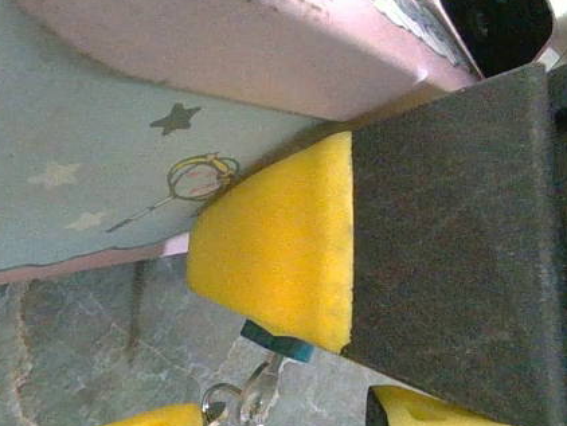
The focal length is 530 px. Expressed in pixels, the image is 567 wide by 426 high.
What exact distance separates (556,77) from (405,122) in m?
0.028

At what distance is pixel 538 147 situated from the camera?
0.081 metres

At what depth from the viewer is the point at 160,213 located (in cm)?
9.5

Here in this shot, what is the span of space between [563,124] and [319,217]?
47mm

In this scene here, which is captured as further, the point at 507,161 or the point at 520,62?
the point at 520,62

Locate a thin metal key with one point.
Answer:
[265, 375]

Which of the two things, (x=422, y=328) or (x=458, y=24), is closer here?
(x=422, y=328)

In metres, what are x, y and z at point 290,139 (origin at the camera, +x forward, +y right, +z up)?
(0.086, 0.001, 0.012)

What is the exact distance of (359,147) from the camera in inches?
3.35

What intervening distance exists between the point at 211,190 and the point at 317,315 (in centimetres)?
2.9

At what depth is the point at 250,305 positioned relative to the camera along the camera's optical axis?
88mm

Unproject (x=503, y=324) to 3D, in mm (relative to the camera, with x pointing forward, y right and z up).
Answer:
(75, 31, -16)

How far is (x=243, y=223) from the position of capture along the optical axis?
0.091m

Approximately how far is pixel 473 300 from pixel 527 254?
0.010m

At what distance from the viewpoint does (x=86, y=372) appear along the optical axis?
0.445 ft

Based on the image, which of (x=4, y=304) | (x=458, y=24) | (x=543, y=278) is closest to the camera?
(x=543, y=278)

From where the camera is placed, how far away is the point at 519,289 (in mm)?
76

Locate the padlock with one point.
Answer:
(281, 344)

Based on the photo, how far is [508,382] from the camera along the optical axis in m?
0.074
